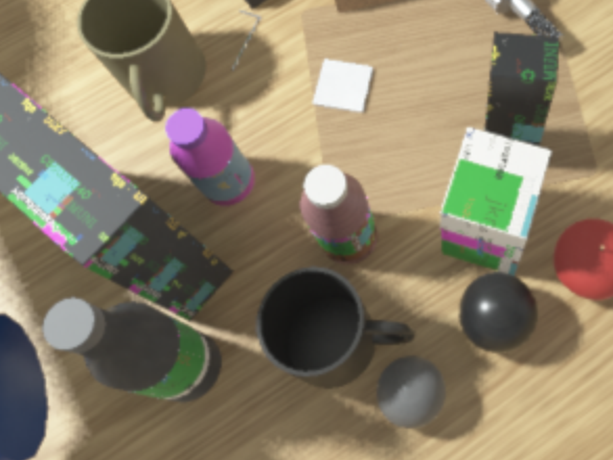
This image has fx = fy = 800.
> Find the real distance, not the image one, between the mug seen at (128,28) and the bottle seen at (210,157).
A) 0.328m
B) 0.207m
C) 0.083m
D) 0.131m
B)
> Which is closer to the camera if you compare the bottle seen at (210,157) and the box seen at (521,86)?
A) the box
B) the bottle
A)
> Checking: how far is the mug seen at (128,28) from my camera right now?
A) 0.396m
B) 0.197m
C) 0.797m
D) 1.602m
C)
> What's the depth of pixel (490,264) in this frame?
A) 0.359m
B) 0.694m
B)
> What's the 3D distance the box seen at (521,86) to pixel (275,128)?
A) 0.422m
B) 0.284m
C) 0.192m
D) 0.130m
B)
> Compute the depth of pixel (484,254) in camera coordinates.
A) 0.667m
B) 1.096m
A)
